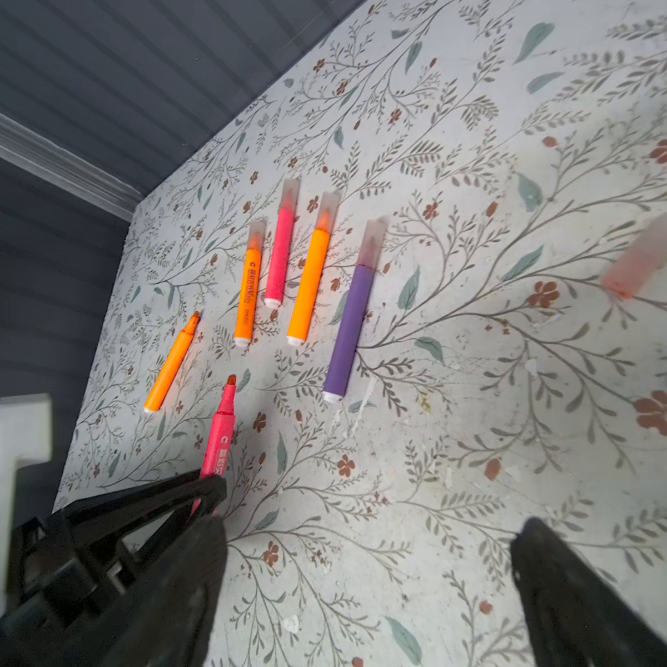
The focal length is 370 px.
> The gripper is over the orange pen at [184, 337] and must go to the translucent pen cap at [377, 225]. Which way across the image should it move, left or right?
right
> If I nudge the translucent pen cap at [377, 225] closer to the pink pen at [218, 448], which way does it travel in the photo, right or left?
left
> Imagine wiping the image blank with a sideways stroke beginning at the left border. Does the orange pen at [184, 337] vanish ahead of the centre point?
yes
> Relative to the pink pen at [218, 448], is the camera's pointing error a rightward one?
yes
